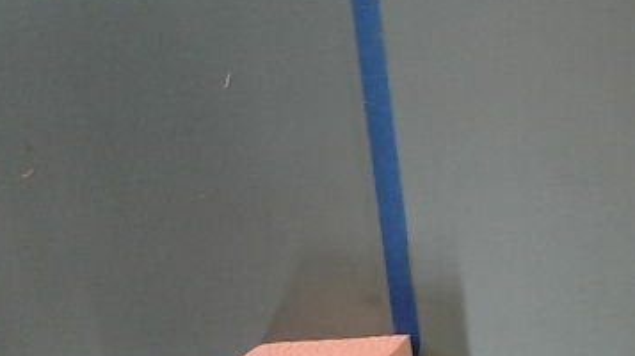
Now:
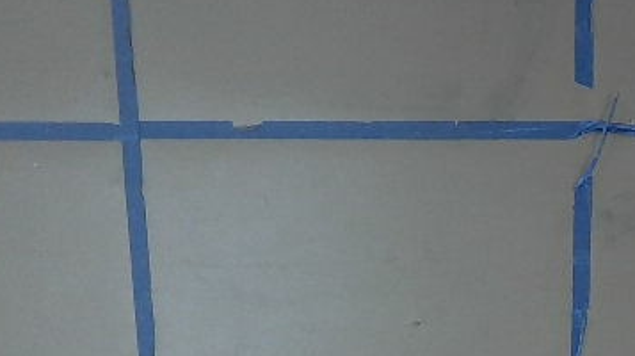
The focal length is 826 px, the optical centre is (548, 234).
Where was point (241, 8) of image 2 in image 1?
[570, 351]
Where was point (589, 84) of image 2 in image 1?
out of view
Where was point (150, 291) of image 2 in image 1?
out of view
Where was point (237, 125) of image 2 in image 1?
out of view
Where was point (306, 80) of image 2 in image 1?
out of view
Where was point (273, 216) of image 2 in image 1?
out of view
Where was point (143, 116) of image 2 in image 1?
out of view
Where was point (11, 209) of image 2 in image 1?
out of view
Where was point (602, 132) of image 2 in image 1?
out of view
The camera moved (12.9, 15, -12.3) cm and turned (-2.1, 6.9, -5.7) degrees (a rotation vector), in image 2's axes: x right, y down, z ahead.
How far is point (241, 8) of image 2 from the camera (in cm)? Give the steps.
In image 1: (570, 351)
Lens distortion: small
Corrected for the turn = (570, 351) rotated by (2.1, -6.9, 5.7) degrees = (460, 317)
Disparity in y = 317 − 8 = 309 px
Pixels from centre = 317 − 234 = 83 px
Depth = (focal length × move down − pixels from centre × move ahead) ÷ disparity = (826 × 15 − 83 × (-12.3)) ÷ 309 = (12390 − (-1020.9)) ÷ 309 = 13410.9 ÷ 309 = 43.4 cm
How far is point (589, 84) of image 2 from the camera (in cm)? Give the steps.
In image 1: out of view, so can't triangulate
Depth ≈ 44.7 cm
